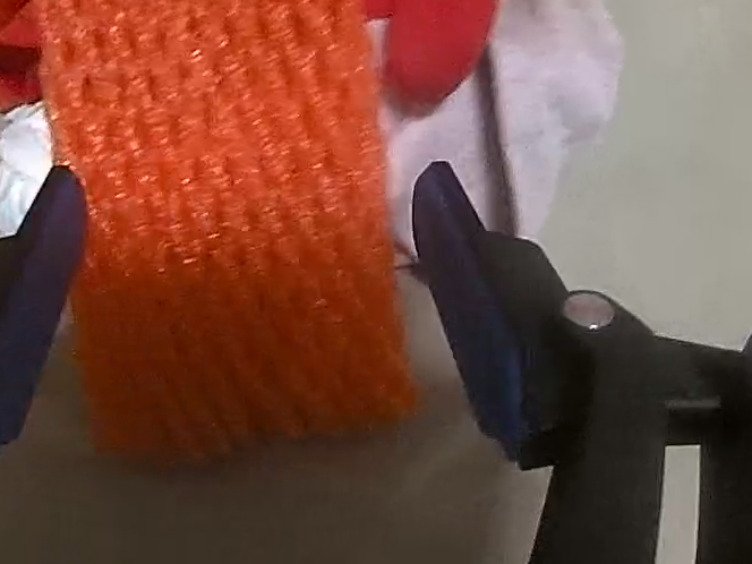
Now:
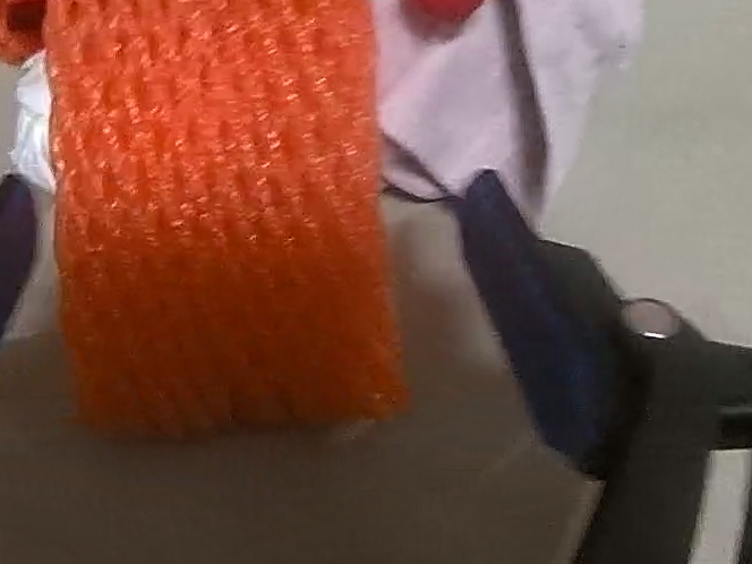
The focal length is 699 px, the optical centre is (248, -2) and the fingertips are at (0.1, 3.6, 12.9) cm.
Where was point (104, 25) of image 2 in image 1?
[102, 67]
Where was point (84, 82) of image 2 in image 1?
[85, 125]
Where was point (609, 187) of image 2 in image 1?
[577, 255]
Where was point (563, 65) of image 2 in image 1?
[536, 143]
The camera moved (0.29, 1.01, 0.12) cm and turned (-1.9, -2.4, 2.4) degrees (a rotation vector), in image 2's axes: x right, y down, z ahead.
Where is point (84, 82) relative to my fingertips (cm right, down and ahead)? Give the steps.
Same point in image 1: (85, 125)
Lens distortion: too large to triangulate
Depth by eye ≈ 12.9 cm
Right of the camera = (x - centre x) · depth / focal length = (84 - 248) · 12.9 / 699 = -3.0 cm
Down from the camera = (y - centre y) · depth / focal length = (82 - (-2)) · 12.9 / 699 = 1.6 cm
Offset = (right, down, depth) - fingertips = (-3.0, 1.6, 12.9) - (0.1, 3.6, 12.9) = (-3.1, -2.0, 0.0) cm
Would the fingertips close on that exact spot? no
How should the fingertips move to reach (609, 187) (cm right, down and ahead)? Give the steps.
Same point in image 1: (577, 255)
Lens distortion: too large to triangulate
Depth by eye ≈ 14.9 cm
Right of the camera ≈ 8.8 cm
Down from the camera ≈ 4.6 cm
Offset = (right, down, depth) - fingertips = (8.8, 4.6, 14.9) - (0.1, 3.6, 12.9) = (8.7, 1.0, 2.0) cm
Would the fingertips close on that exact spot? no
